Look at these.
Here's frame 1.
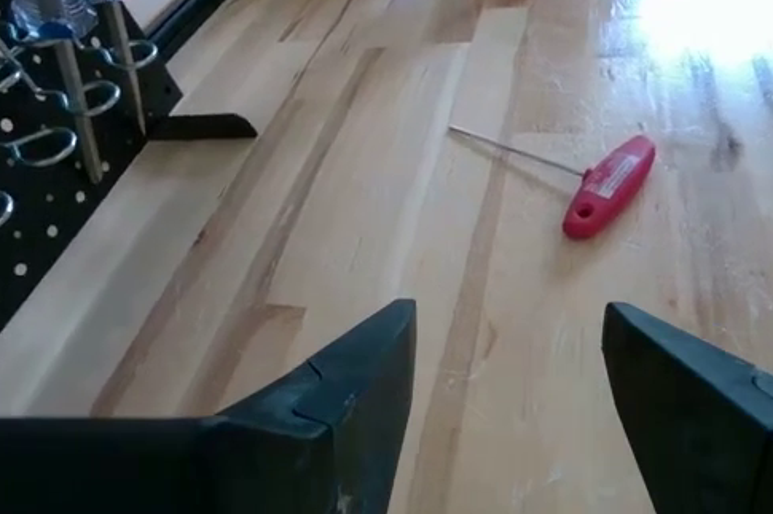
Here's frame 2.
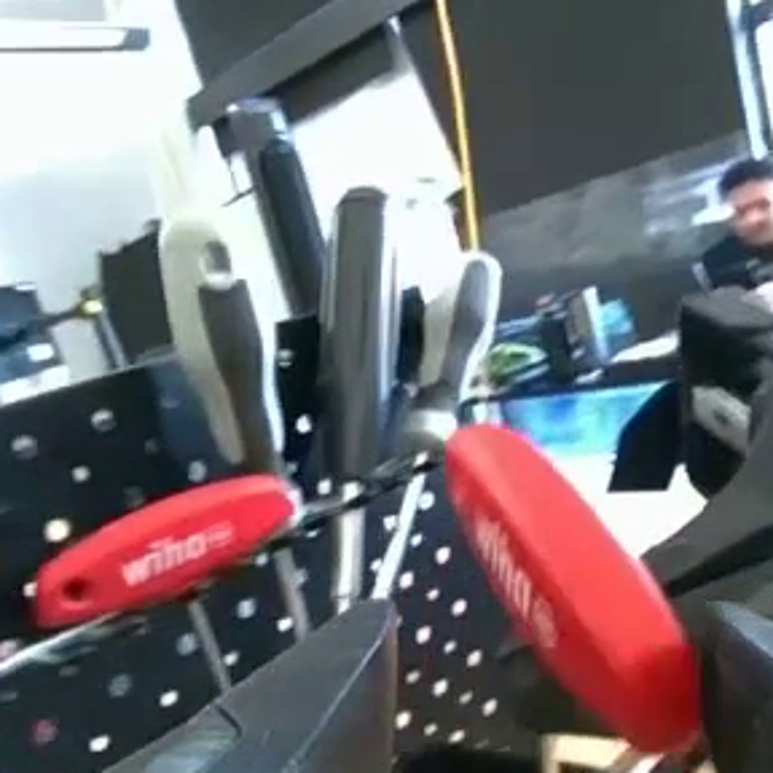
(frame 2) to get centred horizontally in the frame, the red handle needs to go right.
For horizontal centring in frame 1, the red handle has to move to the left.
